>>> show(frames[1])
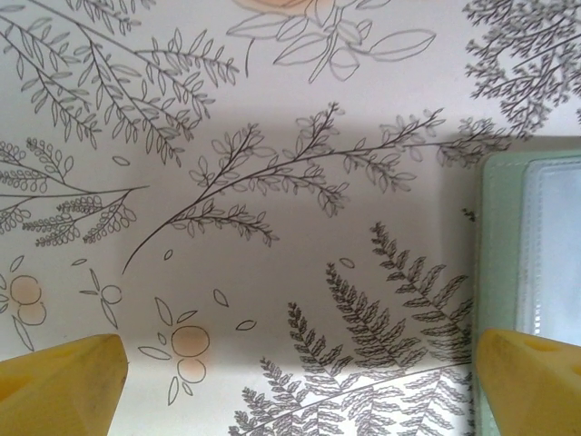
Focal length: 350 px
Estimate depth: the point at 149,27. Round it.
0.11 metres
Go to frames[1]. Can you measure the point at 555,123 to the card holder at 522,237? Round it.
0.04 metres
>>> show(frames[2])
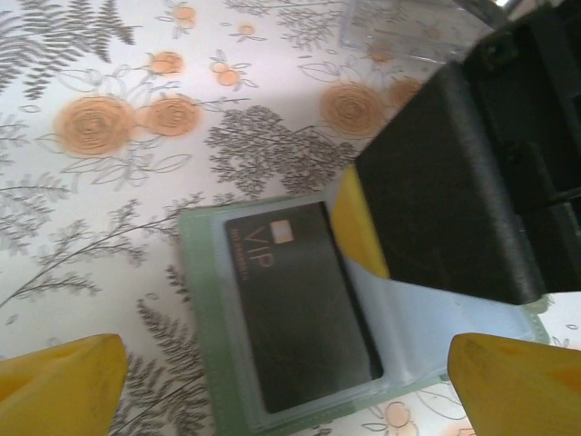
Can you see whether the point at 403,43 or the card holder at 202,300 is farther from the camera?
the point at 403,43
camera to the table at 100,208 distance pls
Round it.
0.17 metres
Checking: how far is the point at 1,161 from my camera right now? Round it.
0.18 metres
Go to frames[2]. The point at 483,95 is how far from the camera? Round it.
0.09 metres
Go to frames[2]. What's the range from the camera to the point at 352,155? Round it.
0.20 metres
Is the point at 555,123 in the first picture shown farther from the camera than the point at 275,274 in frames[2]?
no
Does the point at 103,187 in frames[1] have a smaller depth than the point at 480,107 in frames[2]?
no
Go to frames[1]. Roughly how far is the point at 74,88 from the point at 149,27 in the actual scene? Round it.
0.03 metres
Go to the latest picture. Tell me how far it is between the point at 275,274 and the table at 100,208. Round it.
0.09 metres
